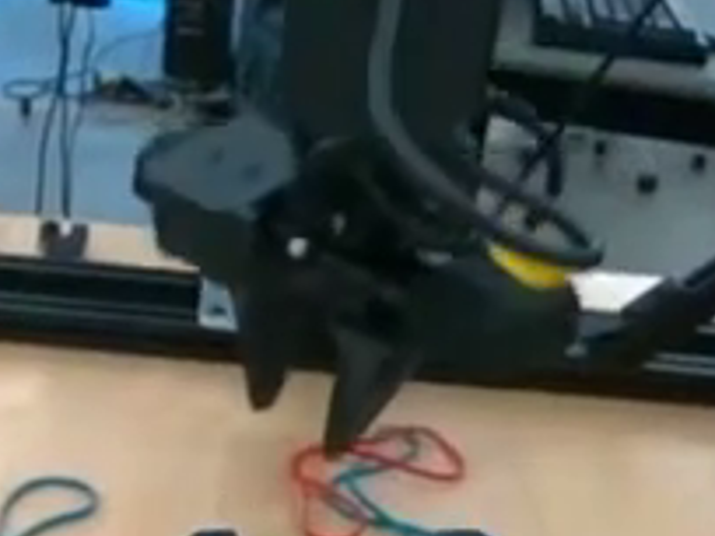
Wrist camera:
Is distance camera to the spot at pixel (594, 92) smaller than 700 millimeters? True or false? False
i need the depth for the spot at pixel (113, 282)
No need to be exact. I'd say 63 centimeters.
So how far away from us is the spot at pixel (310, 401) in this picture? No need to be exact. Maybe 57 centimeters.
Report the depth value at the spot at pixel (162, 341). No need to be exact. Estimated at 59 centimeters.
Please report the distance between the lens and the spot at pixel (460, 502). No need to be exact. Roughly 50 centimeters.
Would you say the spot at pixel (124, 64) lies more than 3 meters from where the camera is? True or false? True
